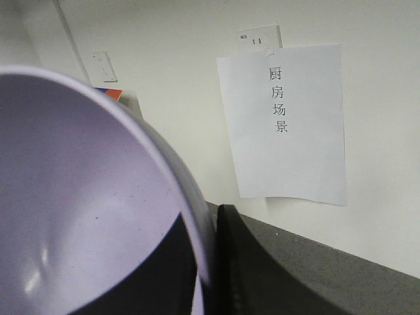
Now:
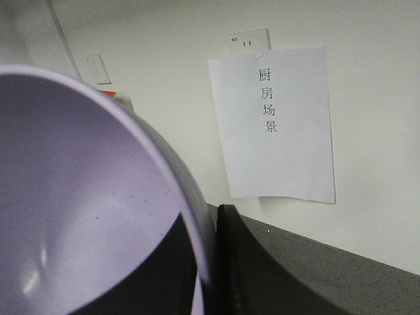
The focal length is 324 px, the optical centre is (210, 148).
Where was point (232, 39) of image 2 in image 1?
[241, 37]
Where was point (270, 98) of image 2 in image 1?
[281, 98]
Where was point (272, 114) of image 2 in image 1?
[283, 114]
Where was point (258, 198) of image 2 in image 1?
[265, 199]
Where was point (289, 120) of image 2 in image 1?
[299, 120]
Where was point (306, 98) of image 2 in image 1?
[318, 98]
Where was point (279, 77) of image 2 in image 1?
[290, 75]
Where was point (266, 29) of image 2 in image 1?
[277, 26]
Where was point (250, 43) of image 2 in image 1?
[260, 41]
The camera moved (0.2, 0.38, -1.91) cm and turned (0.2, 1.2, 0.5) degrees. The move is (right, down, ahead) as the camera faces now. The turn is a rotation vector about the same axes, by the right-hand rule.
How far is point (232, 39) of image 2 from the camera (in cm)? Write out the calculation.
Match in image 1: (241, 37)
Lens distortion: small
Corrected for the turn = (241, 37) rotated by (-0.2, -1.2, -0.5) degrees = (233, 38)
Parallax in x = 233 − 232 = 1 px, too small to triangulate
Estimated depth ≈ 63.5 cm
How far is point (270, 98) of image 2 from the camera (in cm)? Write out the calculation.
Match in image 1: (281, 98)
Lens distortion: small
Corrected for the turn = (281, 98) rotated by (-0.2, -1.2, -0.5) degrees = (273, 99)
Parallax in x = 273 − 270 = 3 px, too small to triangulate
Estimated depth ≈ 63.2 cm
